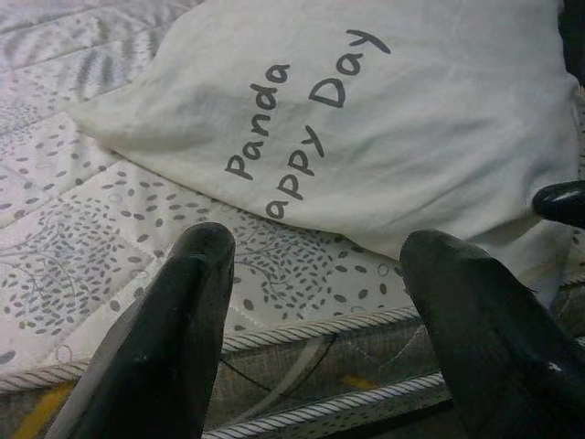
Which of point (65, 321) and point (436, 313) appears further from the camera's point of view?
point (65, 321)

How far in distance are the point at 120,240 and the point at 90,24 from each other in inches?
16.15

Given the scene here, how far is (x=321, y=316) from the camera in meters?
0.247

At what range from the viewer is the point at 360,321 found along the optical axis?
0.810ft

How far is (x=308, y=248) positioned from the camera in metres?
0.282

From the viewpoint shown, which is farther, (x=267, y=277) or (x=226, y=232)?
(x=267, y=277)

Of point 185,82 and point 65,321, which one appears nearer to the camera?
point 65,321

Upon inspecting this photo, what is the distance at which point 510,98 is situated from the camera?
0.230 meters

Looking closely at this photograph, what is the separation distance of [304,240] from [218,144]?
3.91 inches

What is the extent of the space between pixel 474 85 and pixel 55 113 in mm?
373

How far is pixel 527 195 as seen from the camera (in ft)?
0.722

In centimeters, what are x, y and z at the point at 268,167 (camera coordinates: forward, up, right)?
(27.8, 3.9, -2.1)

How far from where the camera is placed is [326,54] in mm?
253

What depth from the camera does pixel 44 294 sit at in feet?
0.762

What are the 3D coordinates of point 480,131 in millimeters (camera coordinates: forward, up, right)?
(227, 54, 112)

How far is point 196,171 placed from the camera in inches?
11.74

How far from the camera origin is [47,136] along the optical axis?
338mm

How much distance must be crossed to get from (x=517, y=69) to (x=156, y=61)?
0.872 feet

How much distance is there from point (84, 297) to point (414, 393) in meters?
0.257

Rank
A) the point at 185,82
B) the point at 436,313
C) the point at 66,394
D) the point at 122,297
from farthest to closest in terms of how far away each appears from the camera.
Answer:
the point at 185,82 > the point at 122,297 > the point at 66,394 > the point at 436,313

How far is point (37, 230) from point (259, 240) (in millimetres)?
157

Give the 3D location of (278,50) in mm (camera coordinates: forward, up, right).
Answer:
(262, 119, -13)

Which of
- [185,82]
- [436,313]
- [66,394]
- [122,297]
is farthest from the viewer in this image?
[185,82]
